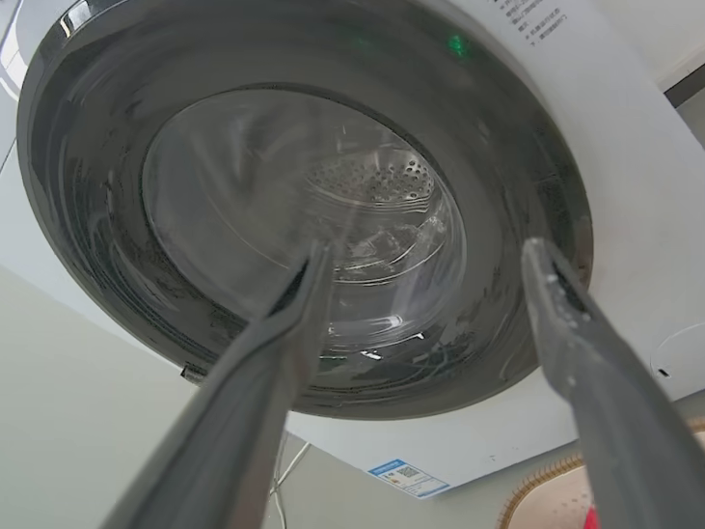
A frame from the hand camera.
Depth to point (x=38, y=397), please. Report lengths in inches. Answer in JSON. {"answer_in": 50.0}
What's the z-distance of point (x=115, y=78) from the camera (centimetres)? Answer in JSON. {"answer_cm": 35.9}
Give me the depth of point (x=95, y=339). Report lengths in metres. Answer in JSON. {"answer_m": 1.188}
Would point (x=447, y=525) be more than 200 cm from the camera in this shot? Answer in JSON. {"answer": false}
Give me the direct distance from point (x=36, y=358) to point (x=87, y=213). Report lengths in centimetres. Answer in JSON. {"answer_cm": 94.2}
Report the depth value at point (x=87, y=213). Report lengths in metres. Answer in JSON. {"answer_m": 0.465}
